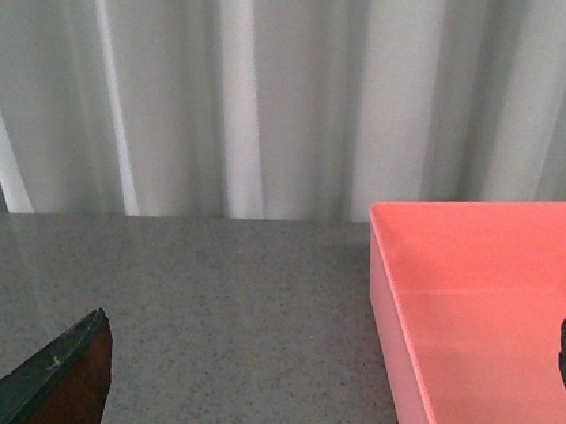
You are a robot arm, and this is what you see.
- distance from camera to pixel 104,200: 0.747 meters.
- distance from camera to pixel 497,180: 0.670 meters.
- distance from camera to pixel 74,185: 0.728 meters.
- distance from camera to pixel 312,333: 0.516 meters.
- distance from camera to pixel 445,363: 0.480 meters.
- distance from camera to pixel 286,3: 0.573 meters.
